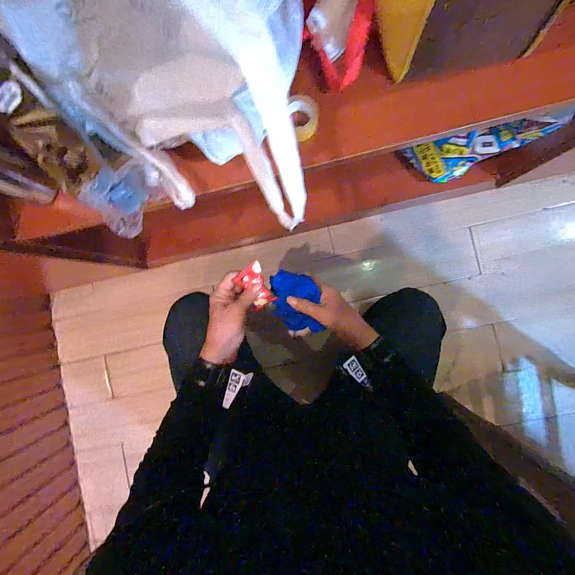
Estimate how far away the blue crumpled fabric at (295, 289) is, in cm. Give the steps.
Edges: (296, 273), (296, 332)
True span ≈ 10.4 cm
Span in the image = 332 - 273 = 59 px
Focal length ≈ 260 px
Depth = focal length × true span / span in the image = 260 × 10.4 / 59 = 45.8 cm
